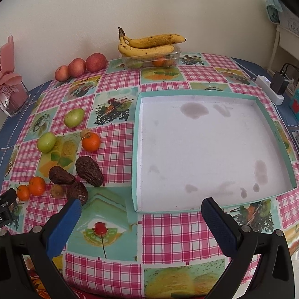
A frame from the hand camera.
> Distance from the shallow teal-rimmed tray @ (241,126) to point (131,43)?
~15.2 inches.
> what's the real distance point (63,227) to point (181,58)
~21.7 inches.
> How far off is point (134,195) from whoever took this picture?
~6.8 inches.
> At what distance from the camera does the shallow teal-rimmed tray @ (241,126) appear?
~9.7 inches.
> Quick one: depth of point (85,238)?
~6.5 inches.
